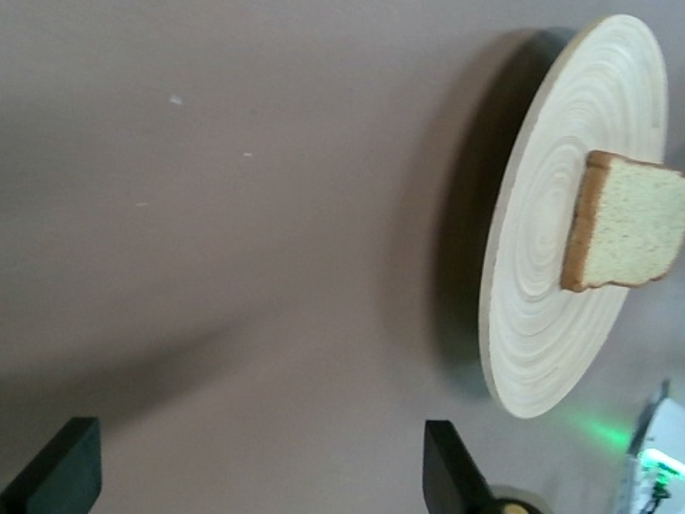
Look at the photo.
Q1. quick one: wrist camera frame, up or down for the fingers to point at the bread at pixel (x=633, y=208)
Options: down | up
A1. up

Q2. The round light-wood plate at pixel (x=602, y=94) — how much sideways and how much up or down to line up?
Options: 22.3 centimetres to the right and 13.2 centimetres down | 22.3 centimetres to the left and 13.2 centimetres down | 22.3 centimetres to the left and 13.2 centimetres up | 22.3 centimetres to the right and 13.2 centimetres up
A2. 22.3 centimetres to the right and 13.2 centimetres up

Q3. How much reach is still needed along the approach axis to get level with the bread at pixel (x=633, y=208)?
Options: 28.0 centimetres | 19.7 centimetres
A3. 28.0 centimetres

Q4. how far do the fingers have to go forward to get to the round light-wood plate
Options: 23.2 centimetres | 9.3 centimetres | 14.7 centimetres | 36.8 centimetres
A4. 23.2 centimetres

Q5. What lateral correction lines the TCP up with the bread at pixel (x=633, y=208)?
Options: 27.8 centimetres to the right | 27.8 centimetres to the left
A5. 27.8 centimetres to the right

